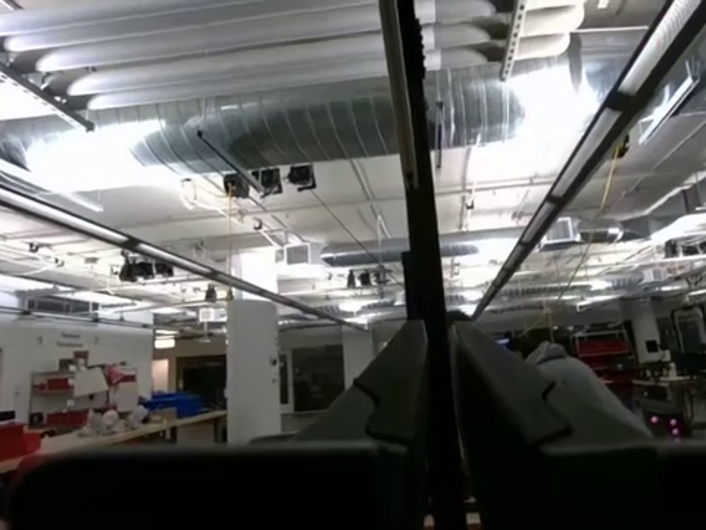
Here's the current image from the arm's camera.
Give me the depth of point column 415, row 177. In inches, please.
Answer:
25.2 in
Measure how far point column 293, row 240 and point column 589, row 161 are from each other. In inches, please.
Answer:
150.7 in
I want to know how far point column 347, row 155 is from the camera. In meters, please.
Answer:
2.846 m
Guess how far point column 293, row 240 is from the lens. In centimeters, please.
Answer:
562.9 cm
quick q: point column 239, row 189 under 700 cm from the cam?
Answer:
yes
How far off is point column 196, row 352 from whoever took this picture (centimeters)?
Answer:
604.6 cm
